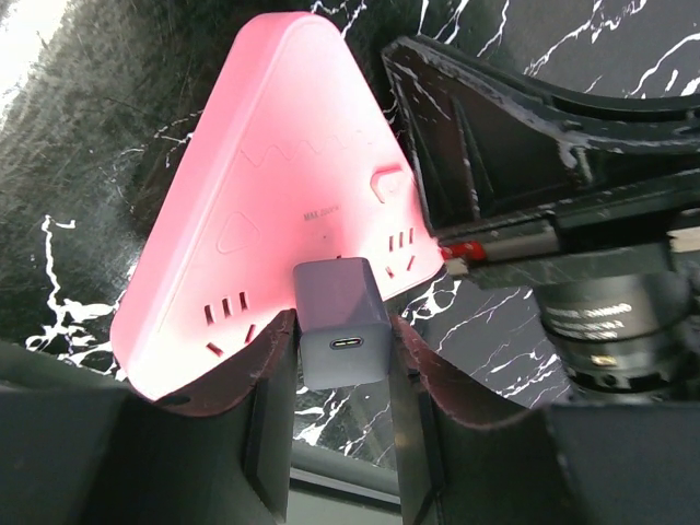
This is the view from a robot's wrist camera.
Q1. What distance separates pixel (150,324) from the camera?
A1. 135 mm.

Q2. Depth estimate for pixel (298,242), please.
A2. 152 mm.

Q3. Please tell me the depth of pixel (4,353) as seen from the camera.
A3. 192 mm.

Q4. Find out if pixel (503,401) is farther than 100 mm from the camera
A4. No.

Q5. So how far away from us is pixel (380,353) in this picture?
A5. 135 mm.

